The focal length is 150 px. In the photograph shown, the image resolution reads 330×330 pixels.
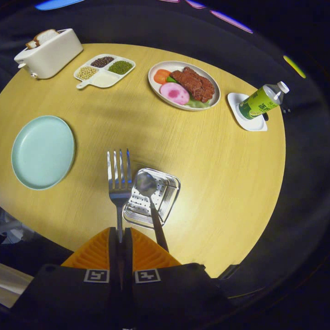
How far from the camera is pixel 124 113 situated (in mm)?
333

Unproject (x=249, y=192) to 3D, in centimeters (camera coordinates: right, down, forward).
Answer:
(24.1, 7.9, 36.3)

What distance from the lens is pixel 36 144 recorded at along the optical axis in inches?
10.92

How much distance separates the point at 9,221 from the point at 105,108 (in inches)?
60.32

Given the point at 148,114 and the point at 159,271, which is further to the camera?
the point at 148,114

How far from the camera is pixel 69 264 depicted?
0.186 feet

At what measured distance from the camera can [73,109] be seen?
1.027ft

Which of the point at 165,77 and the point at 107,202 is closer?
the point at 107,202

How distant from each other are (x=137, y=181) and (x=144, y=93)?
10.21 inches

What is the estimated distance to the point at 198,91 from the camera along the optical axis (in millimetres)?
332

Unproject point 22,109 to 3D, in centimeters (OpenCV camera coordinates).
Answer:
(-42.7, -21.9, 28.1)

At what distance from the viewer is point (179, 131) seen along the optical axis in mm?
349

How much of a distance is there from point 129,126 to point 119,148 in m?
0.063

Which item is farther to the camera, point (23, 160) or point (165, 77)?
point (165, 77)

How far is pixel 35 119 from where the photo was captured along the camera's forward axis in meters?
0.259

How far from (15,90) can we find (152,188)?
0.638m

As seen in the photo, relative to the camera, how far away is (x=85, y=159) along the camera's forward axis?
30.6 cm
